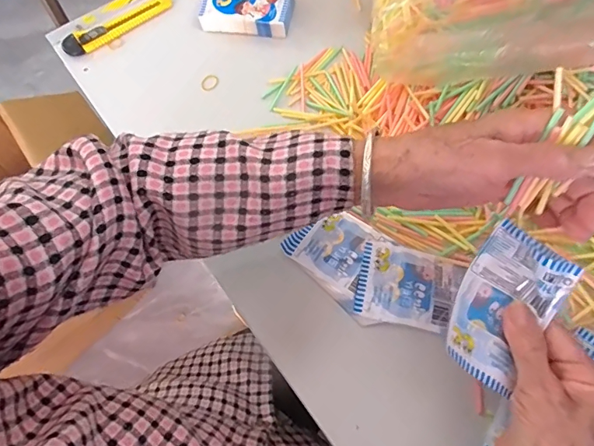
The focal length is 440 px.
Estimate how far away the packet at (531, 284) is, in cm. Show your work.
Opposite edges: (542, 243), (465, 370)
True size ≈ 9.7 cm
Apparent size = sqrt((542 - 465)^2 + (370 - 243)^2) = 149 px
Depth = focal length * true size / apparent size = 440 * 9.7 / 149 = 28.6 cm
